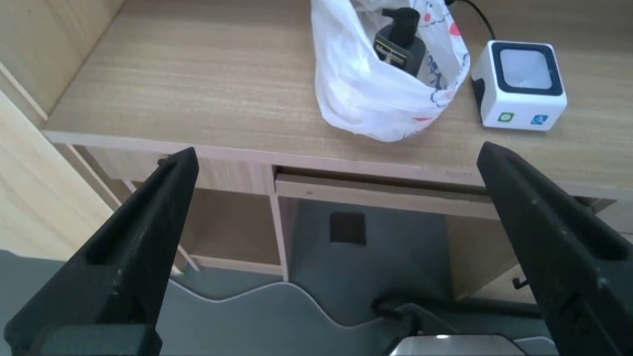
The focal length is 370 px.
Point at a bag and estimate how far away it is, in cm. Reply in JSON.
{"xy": [382, 104], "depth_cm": 43.9}
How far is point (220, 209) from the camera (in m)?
1.091
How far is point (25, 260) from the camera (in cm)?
115.7
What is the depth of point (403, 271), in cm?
111.6
